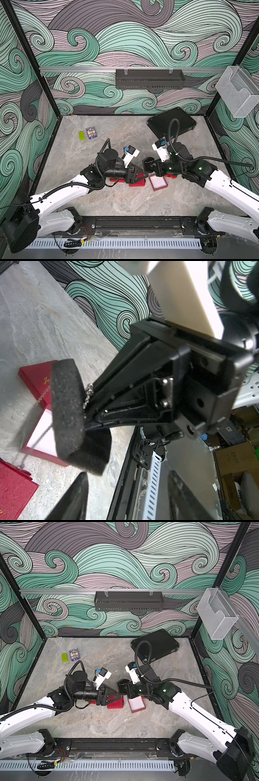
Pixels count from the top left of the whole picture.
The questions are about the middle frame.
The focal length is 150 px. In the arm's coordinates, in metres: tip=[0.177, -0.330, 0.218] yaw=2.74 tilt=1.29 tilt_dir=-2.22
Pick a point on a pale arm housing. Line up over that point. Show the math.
Pale arm housing: at (188, 301)
Spot straight below the gripper: (34, 506)
Offset right in the picture: about -0.021 m (measured parallel to the ground, though from here the point appears right of the landing spot)
Offset up in the picture: about 0.073 m
Picture right, in the arm's axes = (cos(yaw), sin(yaw)) = (cos(2.74), sin(2.74)) = (-0.920, 0.391)
Picture up, in the arm's axes = (-sin(yaw), cos(yaw)) = (-0.391, -0.920)
Move = offset right * picture right + offset up * picture up = -0.021 * (-0.920, 0.391) + 0.073 * (-0.391, -0.920) = (-0.009, -0.075) m
Goal = tip + move = (0.177, -0.330) + (-0.009, -0.075) = (0.168, -0.405) m
Distance to move = sqrt((-0.009)^2 + (-0.075)^2) = 0.076 m
Already lined up (within 0.02 m)? 0.076 >= 0.02, so no
